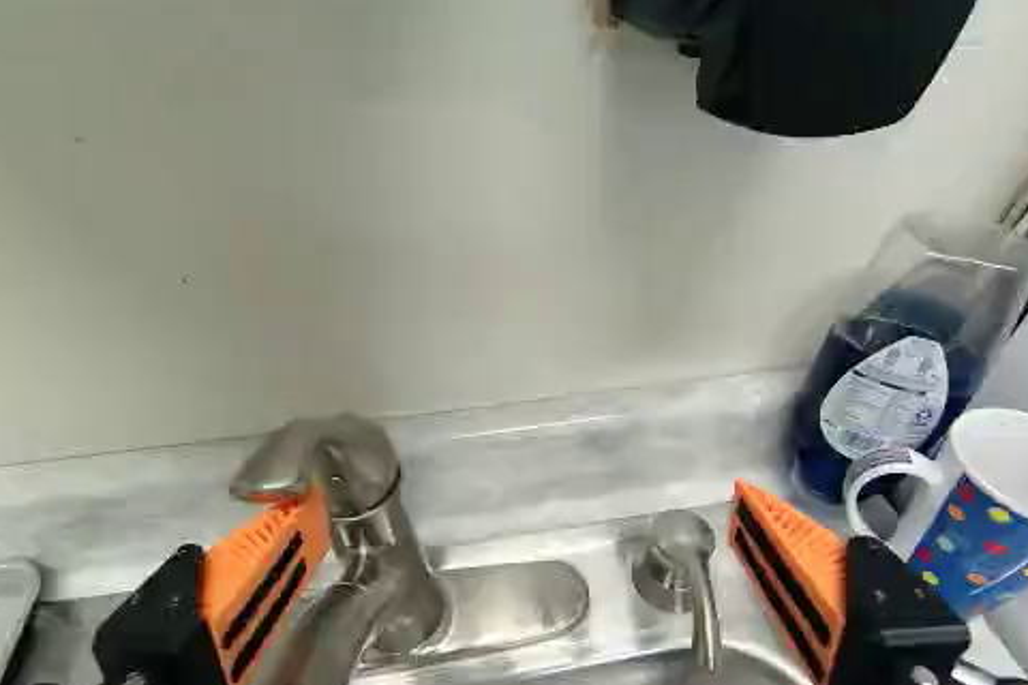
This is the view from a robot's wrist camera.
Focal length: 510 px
Could you tell me how long the bottle @ (939, 298) is in the real world? (in metres) Number only.
Answer: 0.211
How far into the scene is the bottle @ (939, 298), counting from the camera? (in metres) Number only.
Answer: 0.281
